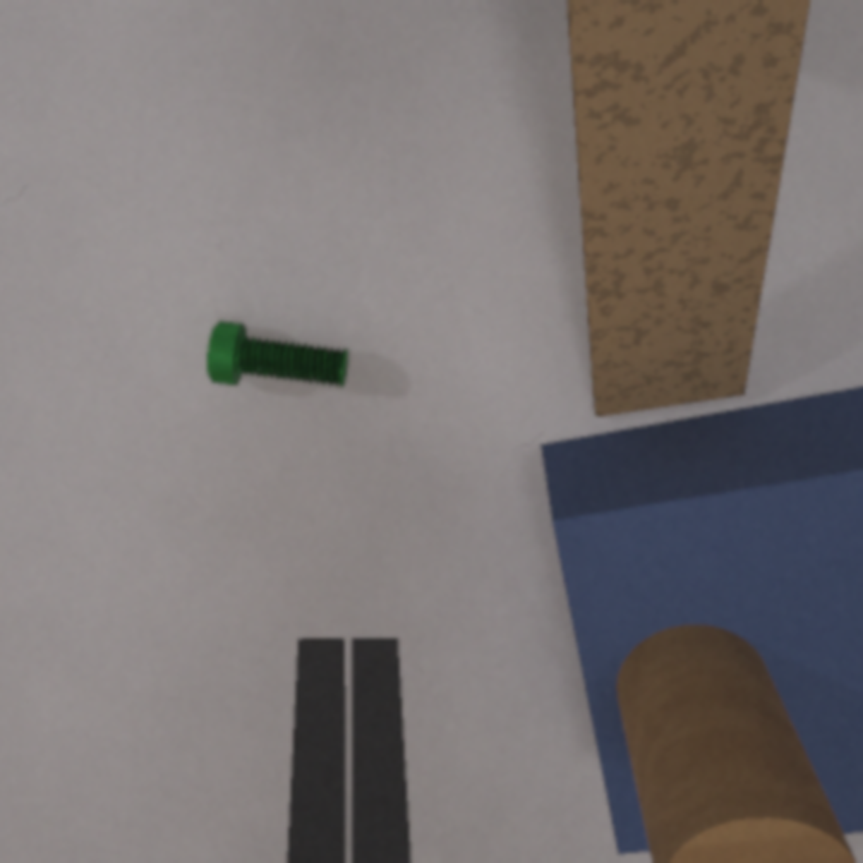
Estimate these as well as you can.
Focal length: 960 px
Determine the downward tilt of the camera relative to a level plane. 69 degrees.
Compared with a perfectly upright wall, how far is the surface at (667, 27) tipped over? 53 degrees.
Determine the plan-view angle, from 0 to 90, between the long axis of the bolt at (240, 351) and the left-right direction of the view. 7 degrees.
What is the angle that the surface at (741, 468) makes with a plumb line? 0 degrees.
